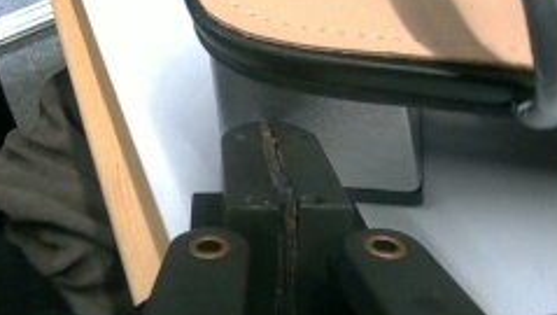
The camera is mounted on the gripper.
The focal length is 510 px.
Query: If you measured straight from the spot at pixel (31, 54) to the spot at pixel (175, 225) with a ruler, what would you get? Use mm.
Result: Approx. 1142mm.
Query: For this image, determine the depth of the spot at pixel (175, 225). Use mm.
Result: Approx. 116mm.
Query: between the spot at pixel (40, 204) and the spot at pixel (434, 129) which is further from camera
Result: The spot at pixel (40, 204).
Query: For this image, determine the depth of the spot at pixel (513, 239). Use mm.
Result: Approx. 122mm.
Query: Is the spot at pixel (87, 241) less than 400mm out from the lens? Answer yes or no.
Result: Yes.
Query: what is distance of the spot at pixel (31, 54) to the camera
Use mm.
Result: Approx. 1091mm.
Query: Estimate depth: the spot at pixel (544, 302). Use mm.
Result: Approx. 111mm.
